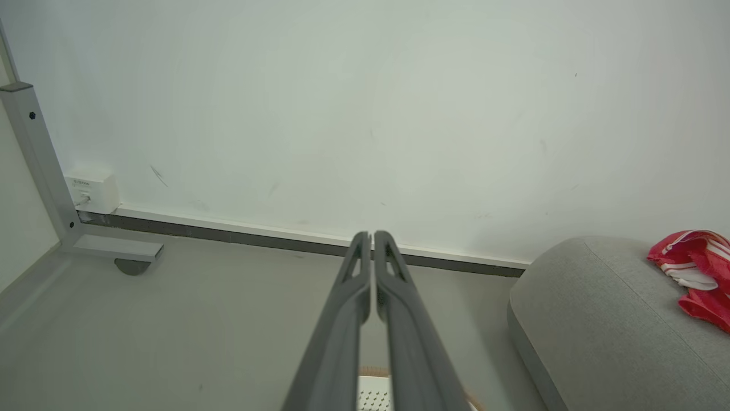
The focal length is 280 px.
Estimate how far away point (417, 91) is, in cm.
58.3
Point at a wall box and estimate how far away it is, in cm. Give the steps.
Position in the image: (90, 191)
Edge pixels: (91, 169), (91, 212)
Size in the image = 212 - 169 = 43 px
Real size: about 10.0 cm
Depth = focal length * real size / size in the image = 280 * 10.0 / 43 = 65.1 cm
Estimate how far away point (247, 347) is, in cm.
55.0
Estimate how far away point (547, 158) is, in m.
0.695
